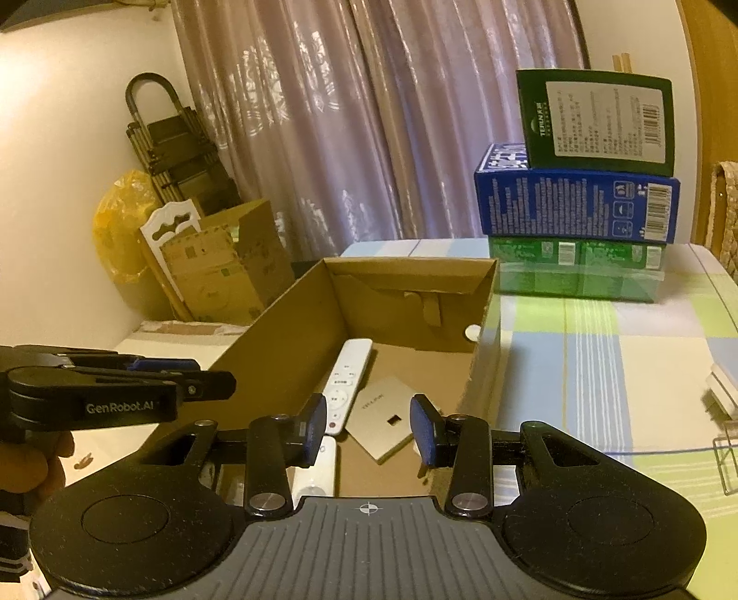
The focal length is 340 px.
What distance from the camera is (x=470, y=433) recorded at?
8.5cm

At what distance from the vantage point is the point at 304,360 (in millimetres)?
402

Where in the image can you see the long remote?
[346, 378]

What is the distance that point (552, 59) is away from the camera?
2.984ft

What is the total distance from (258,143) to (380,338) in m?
1.543

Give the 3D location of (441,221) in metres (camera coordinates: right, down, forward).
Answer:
(0.337, -0.440, 1.492)

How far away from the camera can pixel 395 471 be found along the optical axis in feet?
0.995

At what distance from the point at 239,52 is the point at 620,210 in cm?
177.3

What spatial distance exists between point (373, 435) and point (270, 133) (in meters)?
1.634

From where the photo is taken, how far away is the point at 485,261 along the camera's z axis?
32.5 centimetres

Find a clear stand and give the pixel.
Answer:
[728, 461]

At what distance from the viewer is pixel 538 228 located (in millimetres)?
398

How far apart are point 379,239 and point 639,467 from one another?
5.116 ft

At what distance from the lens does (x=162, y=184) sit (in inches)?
54.26

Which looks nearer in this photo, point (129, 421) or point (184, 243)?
point (129, 421)

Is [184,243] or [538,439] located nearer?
[538,439]

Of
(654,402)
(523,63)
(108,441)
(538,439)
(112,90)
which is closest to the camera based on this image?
(538,439)

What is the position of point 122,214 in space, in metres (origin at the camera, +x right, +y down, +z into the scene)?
(-0.999, -0.427, 1.107)

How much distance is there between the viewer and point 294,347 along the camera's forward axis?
386 millimetres
